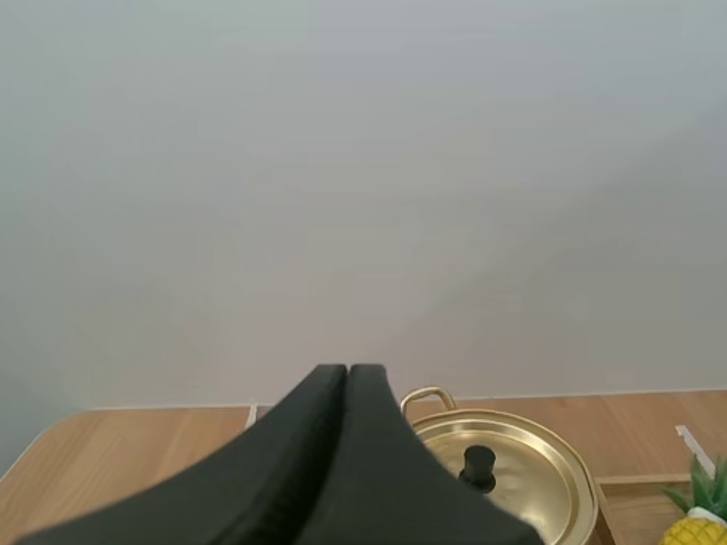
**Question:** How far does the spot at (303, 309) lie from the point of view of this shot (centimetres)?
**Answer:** Depth: 60.0 centimetres.

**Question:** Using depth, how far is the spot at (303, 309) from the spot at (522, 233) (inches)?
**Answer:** Roughly 9.3 inches in a straight line.

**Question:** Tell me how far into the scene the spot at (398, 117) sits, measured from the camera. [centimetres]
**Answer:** Approximately 51.1 centimetres.

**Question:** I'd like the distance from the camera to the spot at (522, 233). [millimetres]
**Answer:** 554 millimetres or so.

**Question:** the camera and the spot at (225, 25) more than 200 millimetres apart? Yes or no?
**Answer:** Yes

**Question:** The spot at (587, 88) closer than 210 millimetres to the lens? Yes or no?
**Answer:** No

